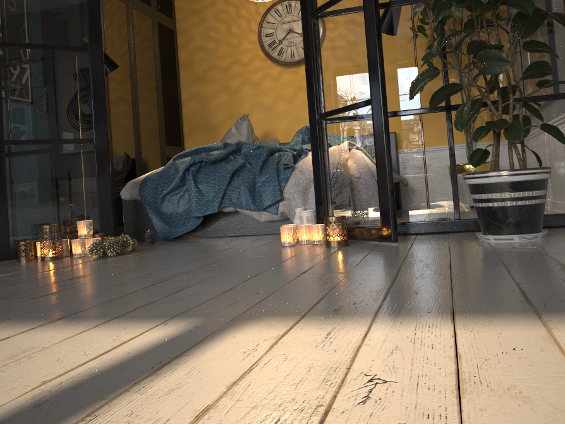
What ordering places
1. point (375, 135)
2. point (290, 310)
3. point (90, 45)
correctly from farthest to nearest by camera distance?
point (90, 45) > point (375, 135) > point (290, 310)

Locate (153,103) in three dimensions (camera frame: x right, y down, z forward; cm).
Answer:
(-128, -108, 551)

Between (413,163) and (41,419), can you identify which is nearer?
(41,419)

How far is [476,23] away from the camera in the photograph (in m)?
2.39

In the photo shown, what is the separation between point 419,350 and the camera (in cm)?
93

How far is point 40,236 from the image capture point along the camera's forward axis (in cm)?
301

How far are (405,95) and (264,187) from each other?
3.52 ft

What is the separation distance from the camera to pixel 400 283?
1.56 meters

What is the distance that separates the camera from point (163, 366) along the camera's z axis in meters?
0.96

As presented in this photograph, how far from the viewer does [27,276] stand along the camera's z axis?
238 cm

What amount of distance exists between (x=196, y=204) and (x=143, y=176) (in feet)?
2.01

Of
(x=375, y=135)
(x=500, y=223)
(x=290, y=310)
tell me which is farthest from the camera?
(x=375, y=135)

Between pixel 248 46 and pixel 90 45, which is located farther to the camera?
pixel 248 46

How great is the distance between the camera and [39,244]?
3.07 metres

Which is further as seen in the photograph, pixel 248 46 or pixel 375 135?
pixel 248 46

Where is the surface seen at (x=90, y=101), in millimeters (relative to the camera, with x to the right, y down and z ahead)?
(-1154, -662, 3334)

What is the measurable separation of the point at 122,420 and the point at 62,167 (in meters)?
2.79

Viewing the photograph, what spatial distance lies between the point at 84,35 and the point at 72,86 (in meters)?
0.32

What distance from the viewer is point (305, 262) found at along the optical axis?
7.07ft

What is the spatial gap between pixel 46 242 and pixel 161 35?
3.40 meters

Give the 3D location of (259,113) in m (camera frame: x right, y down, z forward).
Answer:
(-0.25, -1.04, 5.89)

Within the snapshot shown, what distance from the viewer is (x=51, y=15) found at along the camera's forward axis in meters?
3.22

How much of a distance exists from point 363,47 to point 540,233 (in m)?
1.13
